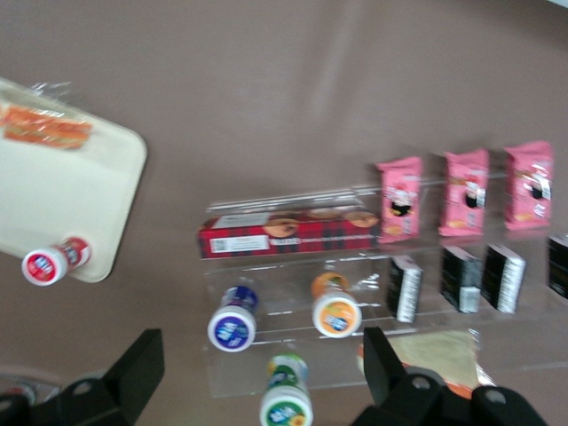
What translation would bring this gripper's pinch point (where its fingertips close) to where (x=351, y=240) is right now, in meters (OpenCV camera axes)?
(0.094, -0.017, 0.294)

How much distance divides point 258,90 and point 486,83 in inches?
13.67

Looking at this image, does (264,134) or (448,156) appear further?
(264,134)

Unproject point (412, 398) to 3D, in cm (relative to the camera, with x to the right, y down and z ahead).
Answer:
(3.3, 4.9, 8.9)

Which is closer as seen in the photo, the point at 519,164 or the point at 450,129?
the point at 519,164

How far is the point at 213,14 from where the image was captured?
50.3 cm

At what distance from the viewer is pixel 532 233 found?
555 millimetres

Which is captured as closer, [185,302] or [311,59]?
[311,59]

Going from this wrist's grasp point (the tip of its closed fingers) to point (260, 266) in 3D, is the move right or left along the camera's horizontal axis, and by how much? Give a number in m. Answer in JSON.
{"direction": "left", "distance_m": 0.034}

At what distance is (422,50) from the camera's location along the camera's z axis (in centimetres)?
50.8

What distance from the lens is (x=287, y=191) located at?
551 mm

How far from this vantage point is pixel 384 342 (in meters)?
0.121

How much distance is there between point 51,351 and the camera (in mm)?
617

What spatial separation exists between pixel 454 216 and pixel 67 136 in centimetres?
60.3

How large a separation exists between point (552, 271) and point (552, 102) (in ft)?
0.849

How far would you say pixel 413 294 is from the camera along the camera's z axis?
16.93 inches

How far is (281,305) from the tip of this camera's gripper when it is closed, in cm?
41.9

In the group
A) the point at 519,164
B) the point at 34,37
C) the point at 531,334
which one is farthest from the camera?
the point at 531,334

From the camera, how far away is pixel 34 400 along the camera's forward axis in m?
0.600

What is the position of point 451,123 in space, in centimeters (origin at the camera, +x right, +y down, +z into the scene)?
(25.3, -13.9, 52.7)

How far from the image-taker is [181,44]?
20.15 inches

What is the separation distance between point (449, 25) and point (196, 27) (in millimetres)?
375

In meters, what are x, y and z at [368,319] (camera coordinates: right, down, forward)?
(0.127, 0.168, 0.538)

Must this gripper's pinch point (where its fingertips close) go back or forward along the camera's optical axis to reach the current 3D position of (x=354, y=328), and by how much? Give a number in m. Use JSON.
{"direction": "forward", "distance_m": 0.258}

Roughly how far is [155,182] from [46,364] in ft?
1.333

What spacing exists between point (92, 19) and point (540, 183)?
2.280 feet

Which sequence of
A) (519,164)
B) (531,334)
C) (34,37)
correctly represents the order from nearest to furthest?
(519,164)
(34,37)
(531,334)
